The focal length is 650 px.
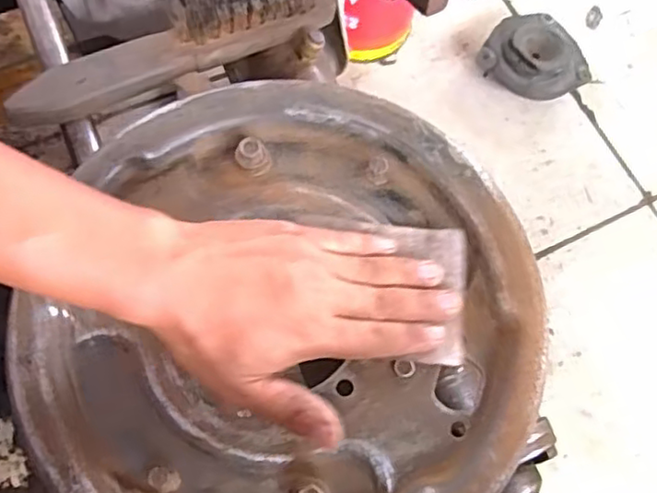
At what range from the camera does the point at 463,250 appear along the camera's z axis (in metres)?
0.385

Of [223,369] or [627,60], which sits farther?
[627,60]

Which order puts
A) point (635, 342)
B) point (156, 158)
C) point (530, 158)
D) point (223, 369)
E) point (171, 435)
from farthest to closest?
point (530, 158)
point (635, 342)
point (156, 158)
point (171, 435)
point (223, 369)

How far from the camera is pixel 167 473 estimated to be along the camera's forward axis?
33.3 cm

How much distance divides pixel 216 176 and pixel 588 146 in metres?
0.615

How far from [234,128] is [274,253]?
0.116m

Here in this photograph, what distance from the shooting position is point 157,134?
0.406 meters

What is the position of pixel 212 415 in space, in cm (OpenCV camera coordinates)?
(-6.5, 9.4, 35.6)

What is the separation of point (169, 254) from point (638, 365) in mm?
636

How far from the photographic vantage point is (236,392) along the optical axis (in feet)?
1.070

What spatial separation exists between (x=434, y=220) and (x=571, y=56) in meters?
0.566

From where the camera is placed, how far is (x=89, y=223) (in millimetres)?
292

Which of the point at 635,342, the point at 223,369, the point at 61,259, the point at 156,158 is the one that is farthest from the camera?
the point at 635,342

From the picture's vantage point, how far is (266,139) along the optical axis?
1.378ft

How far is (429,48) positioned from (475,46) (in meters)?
0.062

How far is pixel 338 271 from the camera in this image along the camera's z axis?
35.9 centimetres

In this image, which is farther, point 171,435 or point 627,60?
point 627,60

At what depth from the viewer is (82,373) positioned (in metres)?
0.363

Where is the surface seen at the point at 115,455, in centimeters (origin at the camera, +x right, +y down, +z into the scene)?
(-11.8, 11.6, 35.2)

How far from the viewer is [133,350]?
36.8 cm

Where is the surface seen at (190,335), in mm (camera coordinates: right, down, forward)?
(-69, 45, 319)

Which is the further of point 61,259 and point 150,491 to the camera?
point 150,491

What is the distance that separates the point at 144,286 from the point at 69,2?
0.308 metres
